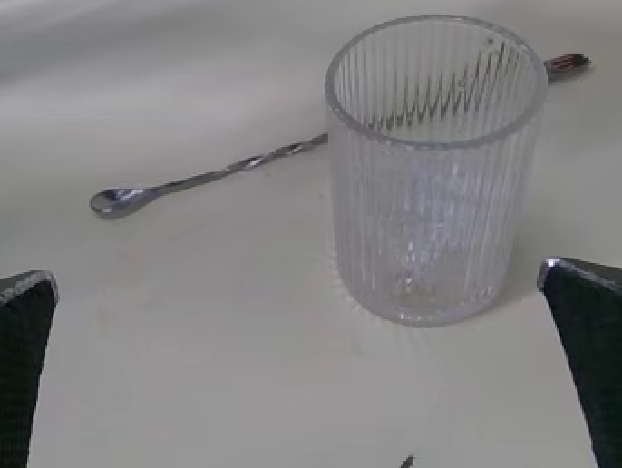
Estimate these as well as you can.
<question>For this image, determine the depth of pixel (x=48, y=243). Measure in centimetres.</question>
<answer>About 31.2 cm.</answer>
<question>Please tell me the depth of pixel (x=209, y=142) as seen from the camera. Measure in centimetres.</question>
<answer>The depth is 35.1 cm.</answer>
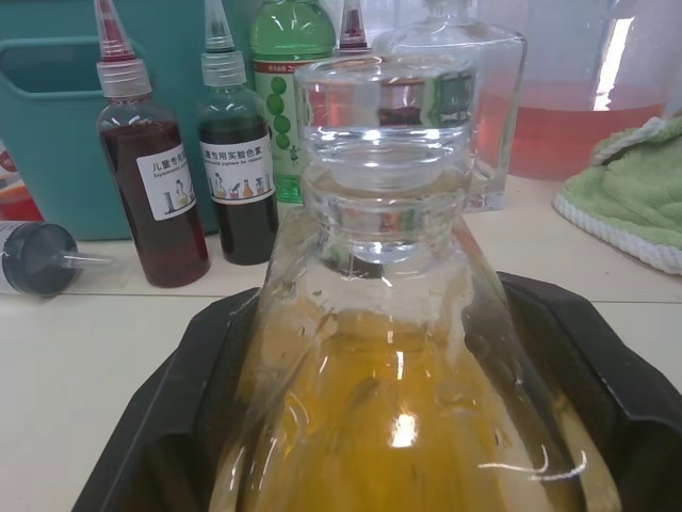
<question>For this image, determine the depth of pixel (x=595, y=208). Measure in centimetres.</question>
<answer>About 29.3 cm.</answer>
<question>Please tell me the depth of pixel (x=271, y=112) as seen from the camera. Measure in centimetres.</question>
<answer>The depth is 30.7 cm.</answer>
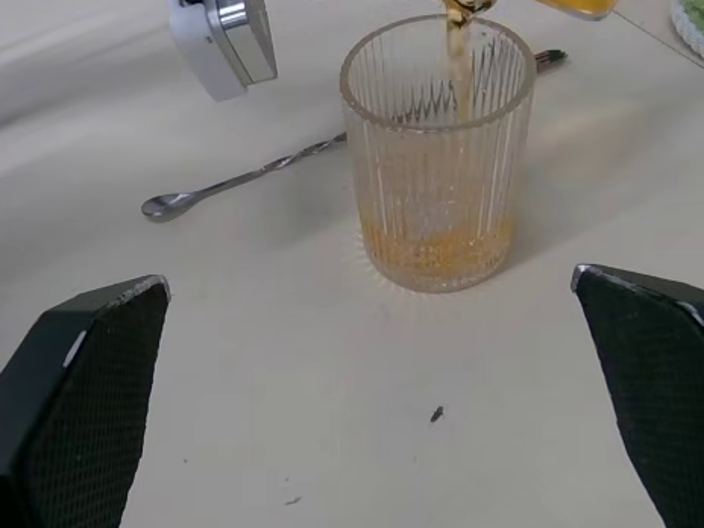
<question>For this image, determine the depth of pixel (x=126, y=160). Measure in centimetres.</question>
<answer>About 33.2 cm.</answer>
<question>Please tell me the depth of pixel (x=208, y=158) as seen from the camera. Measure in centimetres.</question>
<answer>The depth is 32.7 cm.</answer>
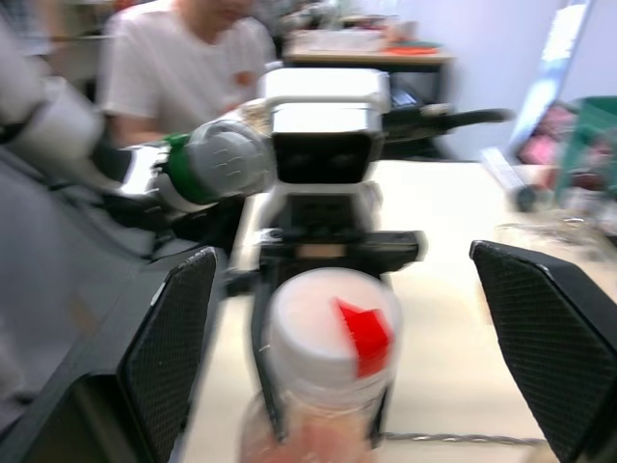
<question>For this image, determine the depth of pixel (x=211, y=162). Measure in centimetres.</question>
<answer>About 28.3 cm.</answer>
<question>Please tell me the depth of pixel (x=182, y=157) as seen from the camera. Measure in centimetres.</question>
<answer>The depth is 29.5 cm.</answer>
